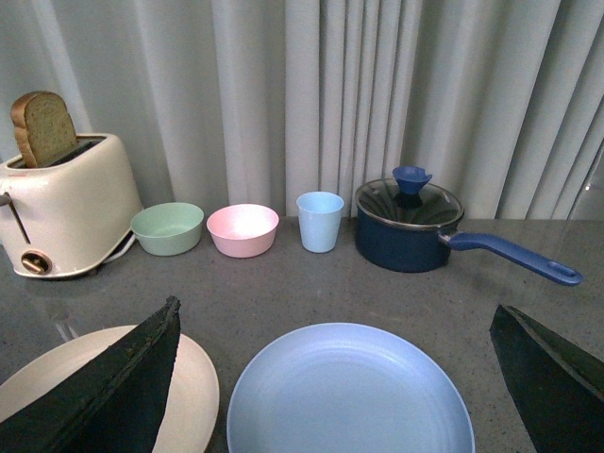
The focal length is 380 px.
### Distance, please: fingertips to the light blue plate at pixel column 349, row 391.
0.324 m.

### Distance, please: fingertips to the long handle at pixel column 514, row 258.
0.438 m.

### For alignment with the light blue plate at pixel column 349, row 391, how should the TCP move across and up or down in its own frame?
0.041 m right and 0.268 m down.

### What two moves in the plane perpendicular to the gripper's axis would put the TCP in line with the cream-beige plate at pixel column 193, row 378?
0.119 m left and 0.252 m down.

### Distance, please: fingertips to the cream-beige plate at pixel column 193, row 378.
0.331 m.

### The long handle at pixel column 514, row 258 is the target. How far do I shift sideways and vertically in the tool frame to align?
0.252 m right and 0.188 m down.

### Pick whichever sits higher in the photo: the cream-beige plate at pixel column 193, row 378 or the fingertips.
The fingertips.

